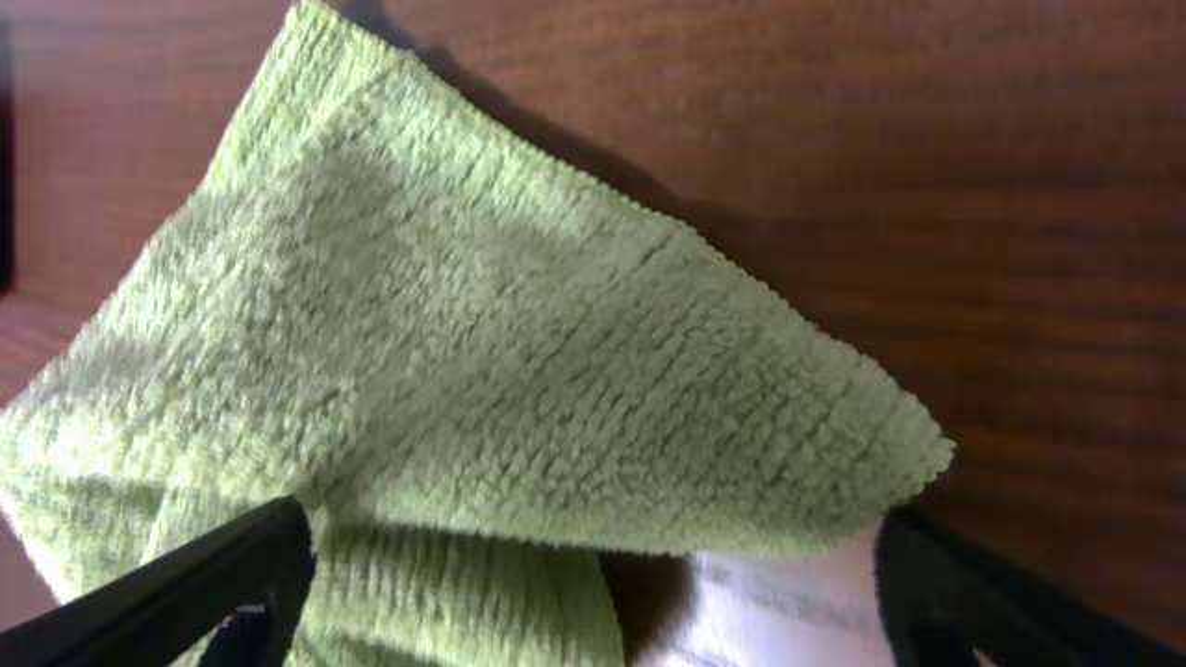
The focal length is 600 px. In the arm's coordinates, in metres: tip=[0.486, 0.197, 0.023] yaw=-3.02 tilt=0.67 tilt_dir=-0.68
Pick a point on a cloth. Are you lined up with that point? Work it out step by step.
Cloth: pixel (414, 339)
Spot straight below the gripper: (606, 539)
Gap right in the picture ≈ -0.043 m
Gap up in the picture ≈ 0.033 m
Picture right, in the arm's axes = (cos(yaw), sin(yaw)) = (cos(-3.02), sin(-3.02)) = (-0.993, -0.121)
Picture up, in the arm's axes = (-sin(yaw), cos(yaw)) = (0.121, -0.993)
Move = gap right * picture right + gap up * picture up = -0.043 * (-0.993, -0.121) + 0.033 * (0.121, -0.993) = (0.047, -0.028) m
Goal = tip + move = (0.486, 0.197) + (0.047, -0.028) = (0.533, 0.169) m
Length of the move = sqrt(0.047^2 + (-0.028)^2) = 0.055 m
Lined up (within 0.02 m)? 0.055 >= 0.02, so no
